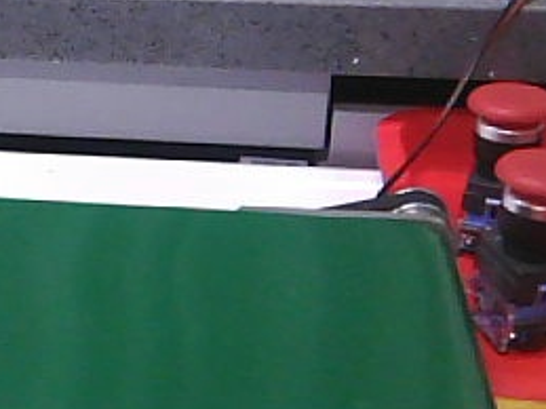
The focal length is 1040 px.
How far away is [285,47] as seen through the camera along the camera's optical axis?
21.78 inches

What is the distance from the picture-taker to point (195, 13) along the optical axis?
54.5cm

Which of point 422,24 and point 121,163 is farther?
point 121,163

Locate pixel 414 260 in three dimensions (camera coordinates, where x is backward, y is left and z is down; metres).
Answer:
(-0.368, -0.048, 0.019)

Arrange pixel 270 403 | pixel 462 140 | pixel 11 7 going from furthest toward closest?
pixel 462 140 → pixel 11 7 → pixel 270 403

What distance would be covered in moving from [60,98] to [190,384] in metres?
0.33

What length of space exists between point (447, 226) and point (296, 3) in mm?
191

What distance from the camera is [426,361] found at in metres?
0.32

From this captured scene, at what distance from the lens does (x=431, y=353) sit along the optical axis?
31.9 centimetres

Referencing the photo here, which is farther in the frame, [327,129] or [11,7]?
[327,129]

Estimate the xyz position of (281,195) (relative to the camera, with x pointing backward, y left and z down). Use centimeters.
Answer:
(-56.1, -0.4, -0.5)

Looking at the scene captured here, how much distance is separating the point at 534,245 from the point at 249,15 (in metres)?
0.20

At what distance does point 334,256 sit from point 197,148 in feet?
0.81

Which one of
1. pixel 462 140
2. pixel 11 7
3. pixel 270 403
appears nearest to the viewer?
pixel 270 403

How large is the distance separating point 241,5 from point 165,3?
0.04m

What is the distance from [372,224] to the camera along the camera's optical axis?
38.9 cm

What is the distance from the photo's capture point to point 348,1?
0.55 metres

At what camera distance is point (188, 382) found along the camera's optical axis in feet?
0.98

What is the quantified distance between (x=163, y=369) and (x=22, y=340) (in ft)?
0.15

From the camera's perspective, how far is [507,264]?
0.43 metres

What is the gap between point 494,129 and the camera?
0.48 meters

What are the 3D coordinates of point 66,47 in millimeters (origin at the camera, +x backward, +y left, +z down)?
(-556, 111, -85)
